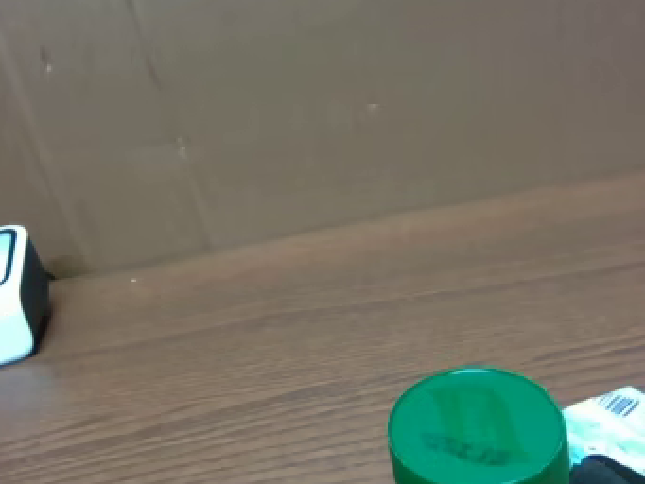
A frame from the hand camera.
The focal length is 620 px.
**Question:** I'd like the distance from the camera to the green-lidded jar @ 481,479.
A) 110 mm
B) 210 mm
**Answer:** B)

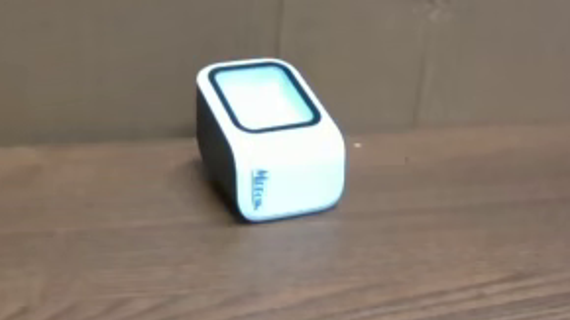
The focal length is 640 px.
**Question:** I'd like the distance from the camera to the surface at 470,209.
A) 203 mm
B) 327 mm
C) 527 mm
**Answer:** C)

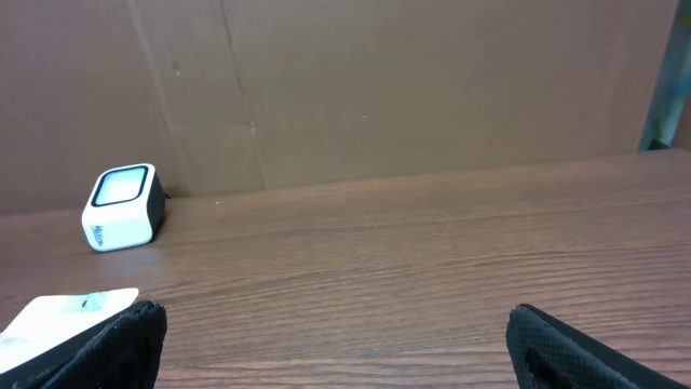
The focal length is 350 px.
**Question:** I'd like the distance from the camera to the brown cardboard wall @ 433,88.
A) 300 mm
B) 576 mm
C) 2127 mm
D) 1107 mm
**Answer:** B)

